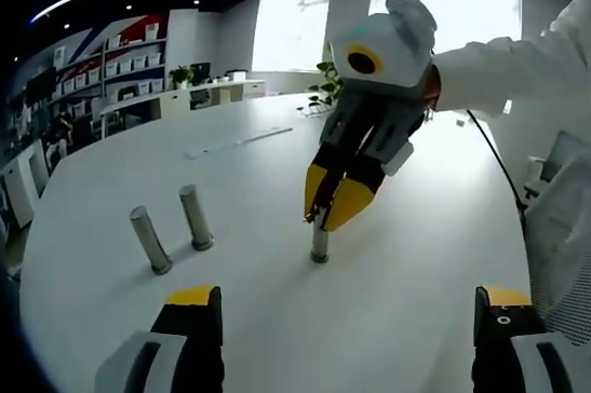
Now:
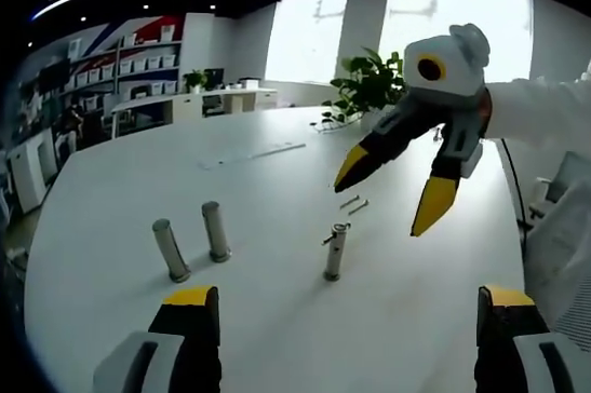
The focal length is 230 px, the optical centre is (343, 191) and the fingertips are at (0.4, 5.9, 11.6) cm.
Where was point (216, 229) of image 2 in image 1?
[196, 216]
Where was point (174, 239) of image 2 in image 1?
[153, 228]
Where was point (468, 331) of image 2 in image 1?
[466, 326]
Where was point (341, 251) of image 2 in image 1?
[327, 230]
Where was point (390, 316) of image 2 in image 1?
[384, 299]
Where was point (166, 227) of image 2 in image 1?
[144, 216]
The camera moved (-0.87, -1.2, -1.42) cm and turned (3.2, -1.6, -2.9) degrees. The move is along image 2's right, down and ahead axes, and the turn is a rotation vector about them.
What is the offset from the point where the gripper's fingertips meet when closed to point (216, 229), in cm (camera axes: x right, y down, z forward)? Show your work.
In image 1: (196, 216)
Lens distortion: too large to triangulate
Depth by eye ≈ 20.1 cm
Right of the camera ≈ -12.7 cm
Down from the camera ≈ 3.8 cm
Offset = (right, down, depth) - fingertips = (-12.7, 3.8, 20.1) - (0.4, 5.9, 11.6) = (-13.1, -2.1, 8.5) cm
Between the fingers? no
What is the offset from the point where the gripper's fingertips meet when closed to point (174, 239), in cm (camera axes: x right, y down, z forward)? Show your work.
In image 1: (153, 228)
Lens distortion: too large to triangulate
Depth by eye ≈ 16.8 cm
Right of the camera ≈ -15.8 cm
Down from the camera ≈ 4.4 cm
Offset = (right, down, depth) - fingertips = (-15.8, 4.4, 16.8) - (0.4, 5.9, 11.6) = (-16.2, -1.5, 5.2) cm
Between the fingers? no
